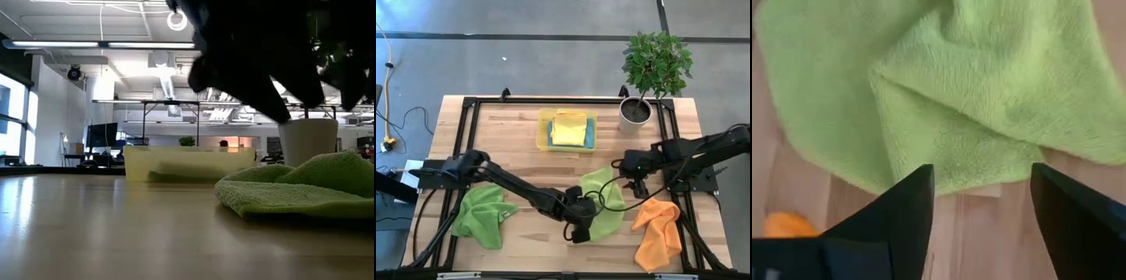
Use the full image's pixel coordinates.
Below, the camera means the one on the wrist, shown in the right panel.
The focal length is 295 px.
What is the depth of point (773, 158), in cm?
23.5
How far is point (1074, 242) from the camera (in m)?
0.074
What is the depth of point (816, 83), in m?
0.237
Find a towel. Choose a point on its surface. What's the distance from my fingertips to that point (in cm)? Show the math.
Where the fingertips would meet: at (985, 176), depth ~ 10.9 cm
Towel: at (953, 80), depth ~ 20.5 cm
Forward = object depth - fingertip depth = 20.5 - 10.9 = 9.6 cm
Right of the fingertips ~ -1.3 cm
Down from the fingertips ~ -5.0 cm
Total distance = sqrt(forward**2 + right**2 + down**2) = sqrt(9.6**2 + (-1.3)**2 + (-5.0)**2) = 10.9 cm
